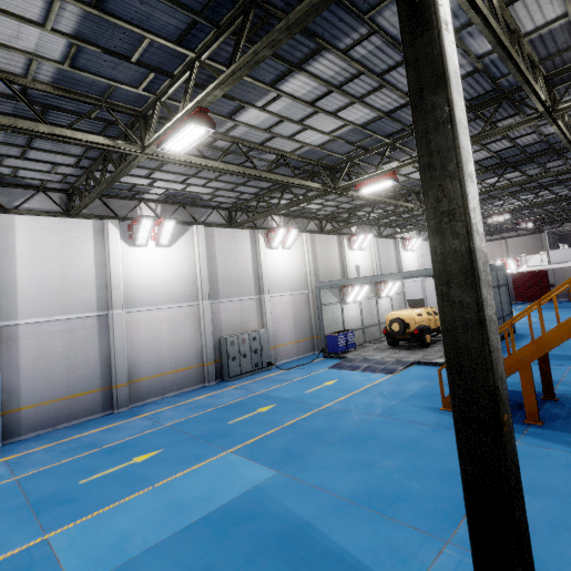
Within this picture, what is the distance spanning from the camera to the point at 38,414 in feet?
45.6

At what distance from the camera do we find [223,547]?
20.9ft

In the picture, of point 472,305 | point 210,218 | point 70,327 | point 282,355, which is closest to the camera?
point 472,305

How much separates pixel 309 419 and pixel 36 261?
11.6 m

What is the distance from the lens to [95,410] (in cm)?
1510

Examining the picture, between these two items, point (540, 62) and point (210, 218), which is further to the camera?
point (210, 218)

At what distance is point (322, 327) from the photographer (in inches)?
844

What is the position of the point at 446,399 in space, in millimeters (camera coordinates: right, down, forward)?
(5000, 3483, 10883)

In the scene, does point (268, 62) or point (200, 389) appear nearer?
point (268, 62)

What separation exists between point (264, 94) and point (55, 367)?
493 inches

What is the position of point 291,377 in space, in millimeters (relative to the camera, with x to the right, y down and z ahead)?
(361, 4402, 17719)

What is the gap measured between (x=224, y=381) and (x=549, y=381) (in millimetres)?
13811

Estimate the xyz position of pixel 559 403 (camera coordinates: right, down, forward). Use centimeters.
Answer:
(815, 346, 1021)

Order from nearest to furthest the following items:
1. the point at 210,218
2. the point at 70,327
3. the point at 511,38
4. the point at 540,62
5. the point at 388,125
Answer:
the point at 511,38 < the point at 540,62 < the point at 388,125 < the point at 70,327 < the point at 210,218

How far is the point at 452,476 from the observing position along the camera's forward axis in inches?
289

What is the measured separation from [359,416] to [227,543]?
5.96 meters

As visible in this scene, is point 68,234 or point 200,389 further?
point 200,389

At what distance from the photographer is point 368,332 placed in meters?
24.4

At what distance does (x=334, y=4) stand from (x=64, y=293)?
45.3 ft

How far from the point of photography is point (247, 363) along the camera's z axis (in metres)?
19.2

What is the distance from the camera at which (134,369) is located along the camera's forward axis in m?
16.2

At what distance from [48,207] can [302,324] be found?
14.5 metres

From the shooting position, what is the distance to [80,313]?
1494 cm
